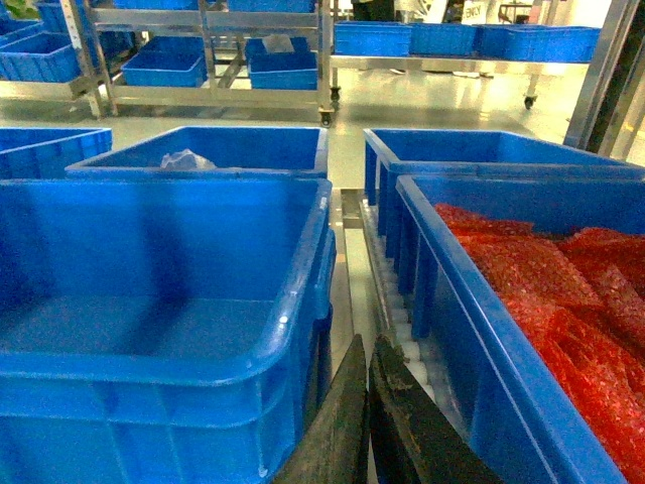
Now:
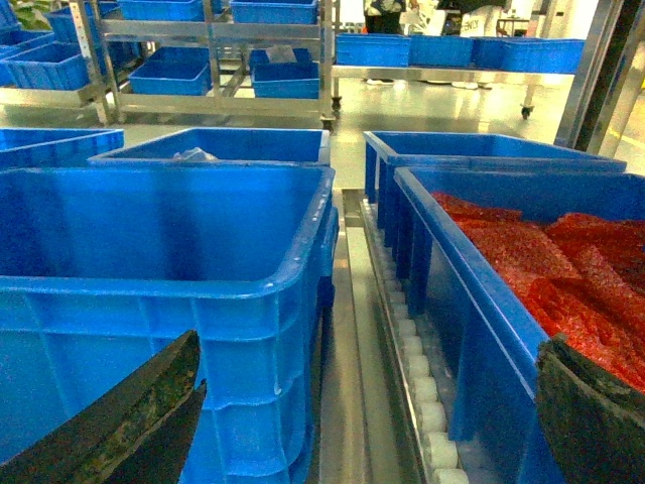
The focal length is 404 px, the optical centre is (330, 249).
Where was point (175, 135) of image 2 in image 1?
[165, 135]
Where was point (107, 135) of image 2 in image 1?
[93, 135]
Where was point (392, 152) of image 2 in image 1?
[394, 158]
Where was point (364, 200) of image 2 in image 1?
[363, 200]
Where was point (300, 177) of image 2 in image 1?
[295, 191]
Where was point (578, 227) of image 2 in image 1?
[597, 243]
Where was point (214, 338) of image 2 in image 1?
[182, 424]
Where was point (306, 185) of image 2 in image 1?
[301, 198]
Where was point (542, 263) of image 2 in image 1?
[559, 287]
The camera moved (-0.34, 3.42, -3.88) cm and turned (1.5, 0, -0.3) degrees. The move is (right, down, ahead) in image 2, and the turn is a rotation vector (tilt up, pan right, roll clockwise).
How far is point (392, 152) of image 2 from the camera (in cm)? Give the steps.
Match in image 1: (394, 158)
Lens distortion: small
Without the rotation = (394, 158) rotated by (-1.5, 0, 0.3) degrees = (394, 169)
Shift in y = 169 − 152 = 17 px
Pixels from centre = 169 − 249 = -80 px
Depth = (focal length × move down − pixels from centre × move ahead) ÷ shift = (404 × 3.42 − (-80) × (-3.88)) ÷ 17 = (1381.68 − 310.4) ÷ 17 = 1071.28 ÷ 17 = 63.0 cm
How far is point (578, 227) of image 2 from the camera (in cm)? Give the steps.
Match in image 1: (597, 243)
Lens distortion: small
Without the rotation = (597, 243) rotated by (-1.5, 0, 0.3) degrees = (597, 255)
Shift in y = 255 − 227 = 28 px
Pixels from centre = 255 − 249 = 6 px
Depth = (focal length × move down − pixels from centre × move ahead) ÷ shift = (404 × 3.42 − 6 × (-3.88)) ÷ 28 = (1381.68 − (-23.28)) ÷ 28 = 1404.96 ÷ 28 = 50.2 cm
